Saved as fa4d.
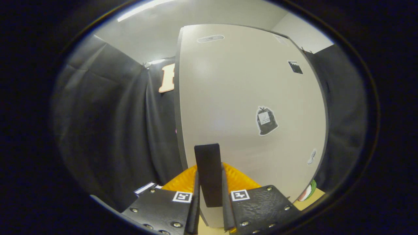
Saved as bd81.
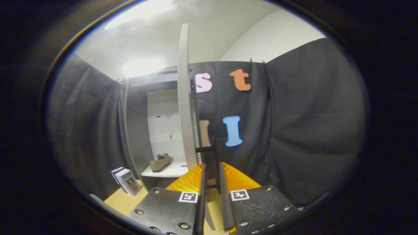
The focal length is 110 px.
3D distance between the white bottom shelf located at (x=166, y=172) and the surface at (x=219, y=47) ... 261.0 centimeters
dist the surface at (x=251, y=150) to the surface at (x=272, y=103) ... 52.7 centimeters
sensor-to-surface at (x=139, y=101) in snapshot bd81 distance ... 55.3 centimeters
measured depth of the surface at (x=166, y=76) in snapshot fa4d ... 79.9 centimeters
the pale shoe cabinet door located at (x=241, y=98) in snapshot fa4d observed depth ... 15.2 centimeters
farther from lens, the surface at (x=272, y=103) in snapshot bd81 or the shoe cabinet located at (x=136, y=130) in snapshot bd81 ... the surface at (x=272, y=103) in snapshot bd81
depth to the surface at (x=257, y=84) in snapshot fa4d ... 15.0 centimeters
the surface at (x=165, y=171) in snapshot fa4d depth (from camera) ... 64.4 centimeters
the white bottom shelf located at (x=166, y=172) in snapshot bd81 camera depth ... 48.4 centimeters
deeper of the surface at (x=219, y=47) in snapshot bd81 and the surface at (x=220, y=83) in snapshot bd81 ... the surface at (x=219, y=47) in snapshot bd81
